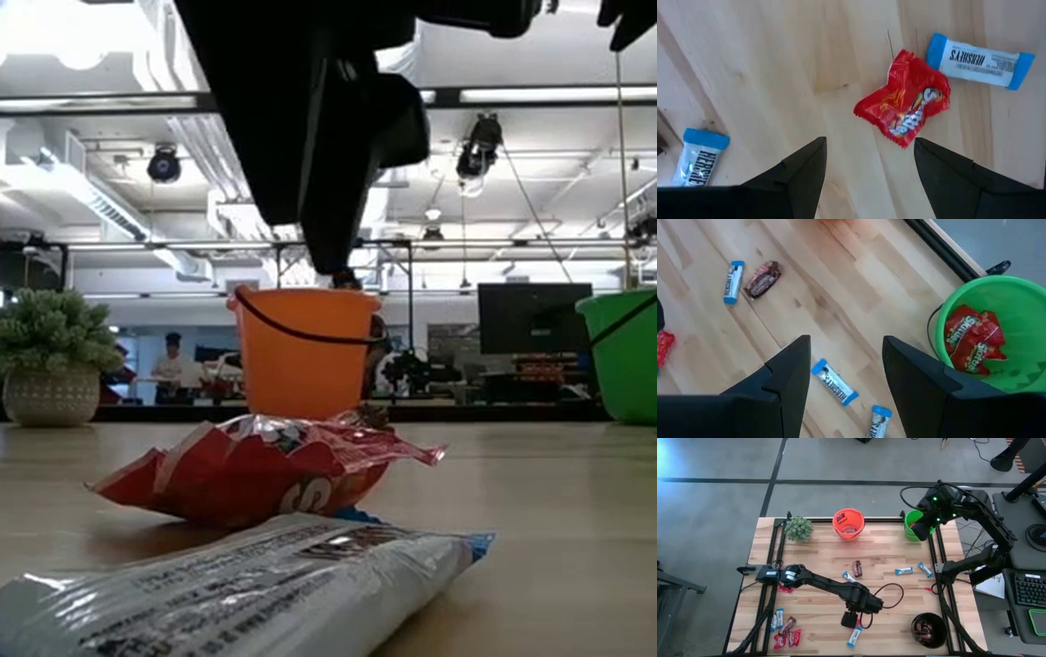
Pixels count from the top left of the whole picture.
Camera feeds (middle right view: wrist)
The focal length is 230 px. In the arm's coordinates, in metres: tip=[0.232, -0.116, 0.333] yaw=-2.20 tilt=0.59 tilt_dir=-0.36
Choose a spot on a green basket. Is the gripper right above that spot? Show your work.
Green basket: pixel (1023, 296)
Going straight down, the gripper lands at: (866, 355)
Gap right in the image ≈ 0.218 m
Gap up in the image ≈ 0.079 m
Image right, in the arm's axes = (cos(yaw), sin(yaw)) = (cos(-2.20), sin(-2.20)) = (-0.589, -0.808)
Image up, in the arm's axes = (-sin(yaw), cos(yaw)) = (0.808, -0.589)
Move = gap right × image right + gap up × image up = 0.218 × (-0.589, -0.808) + 0.079 × (0.808, -0.589) = (-0.065, -0.223) m
Goal = tip + move = (0.232, -0.116) + (-0.065, -0.223) = (0.167, -0.339) m
Length of the move = √((-0.065)² + (-0.223)²) = 0.232 m
Lined up (within 0.02 m)? 0.232 ≥ 0.02, so no
